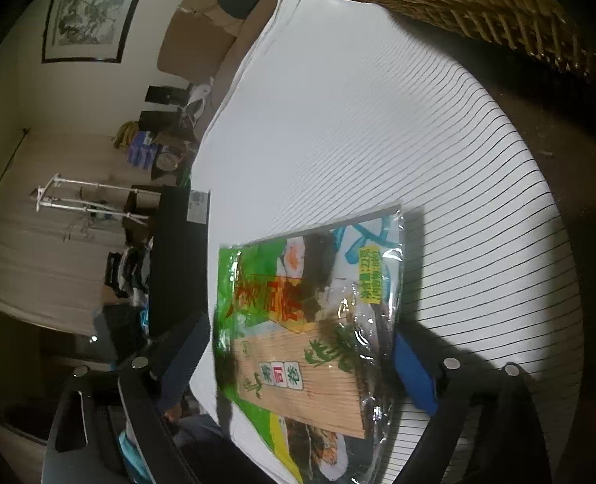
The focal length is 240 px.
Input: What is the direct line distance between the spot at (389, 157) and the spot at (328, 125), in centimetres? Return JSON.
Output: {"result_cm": 7.7}
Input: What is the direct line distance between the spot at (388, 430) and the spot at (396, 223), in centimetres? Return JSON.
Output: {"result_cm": 11.0}
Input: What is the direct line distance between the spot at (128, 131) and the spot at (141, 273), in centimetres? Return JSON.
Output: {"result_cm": 146.9}
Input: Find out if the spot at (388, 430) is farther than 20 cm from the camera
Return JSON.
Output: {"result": false}
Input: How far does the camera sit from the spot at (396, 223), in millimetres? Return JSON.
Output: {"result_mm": 107}
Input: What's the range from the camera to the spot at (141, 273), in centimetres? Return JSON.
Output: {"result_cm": 118.4}
